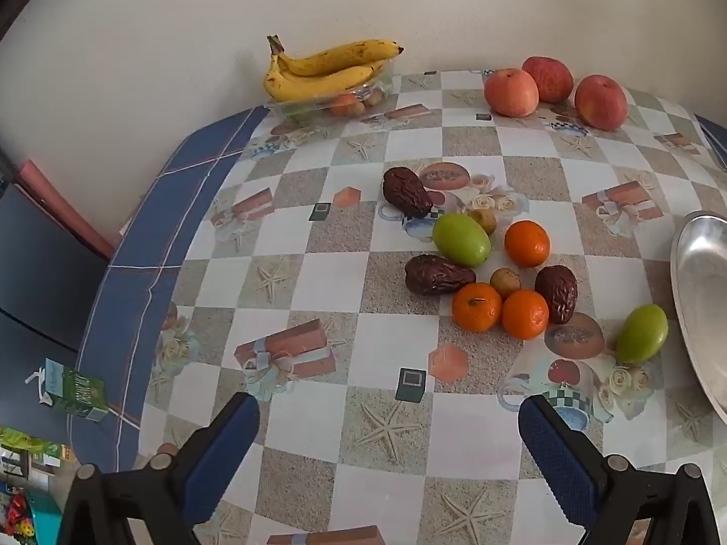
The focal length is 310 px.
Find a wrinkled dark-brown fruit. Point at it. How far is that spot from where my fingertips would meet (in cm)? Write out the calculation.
Where the fingertips would meet: pixel (385, 384), depth ≈ 13.1 cm
Wrinkled dark-brown fruit: pixel (430, 274), depth ≈ 22.8 cm
Forward = object depth − fingertip depth = 22.8 − 13.1 = 9.7 cm
Right of the fingertips ≈ 3.3 cm
Down from the fingertips ≈ -5.6 cm
Distance = √(forward² + right² + down²) = √(9.7² + 3.3² + (-5.6)²) = 11.7 cm
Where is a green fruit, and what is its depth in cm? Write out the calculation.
Position in the image: (458, 236)
Opposite edges: (437, 220), (485, 259)
Apparent size = √((485 − 437)² + (259 − 220)²) = 62 px
Real size ≈ 4.9 cm
Distance from the camera = focal length × real size ÷ apparent size = 310 × 4.9 ÷ 62 = 24.5 cm
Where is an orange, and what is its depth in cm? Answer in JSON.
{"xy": [526, 238], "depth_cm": 22.2}
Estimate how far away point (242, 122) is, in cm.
48.6
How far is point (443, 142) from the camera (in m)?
0.325
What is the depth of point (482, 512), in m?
0.173
